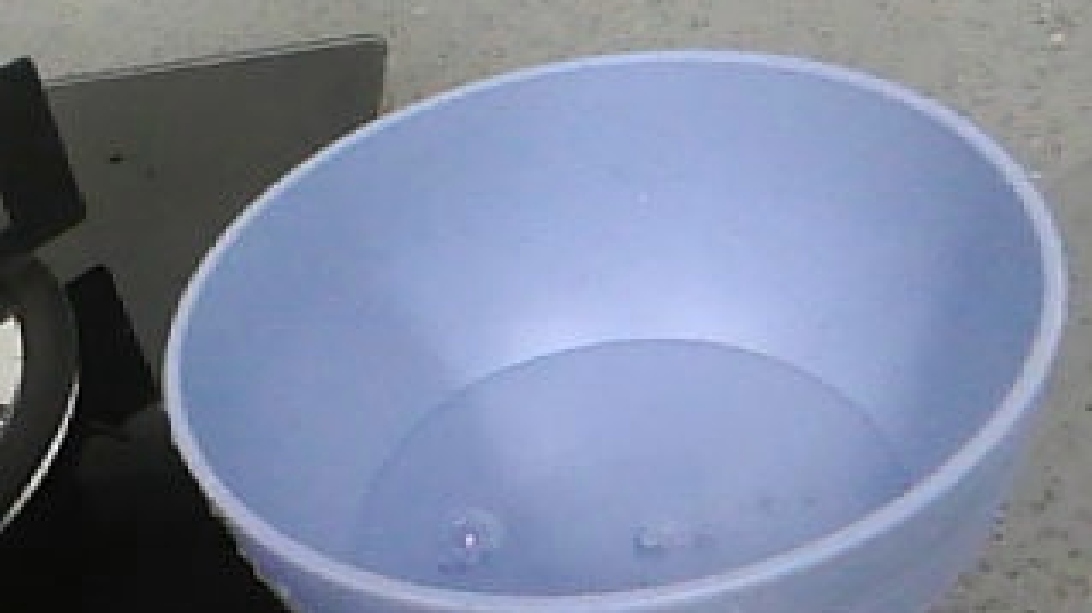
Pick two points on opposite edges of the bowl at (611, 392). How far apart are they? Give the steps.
True size ~ 13.6 cm
Edges: (191, 476), (1064, 317)
Size in pixels = sqrt((1064 - 191)**2 + (476 - 317)**2) = 887 px
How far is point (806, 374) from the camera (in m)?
0.339
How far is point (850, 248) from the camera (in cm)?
32.7
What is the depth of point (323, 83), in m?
0.499
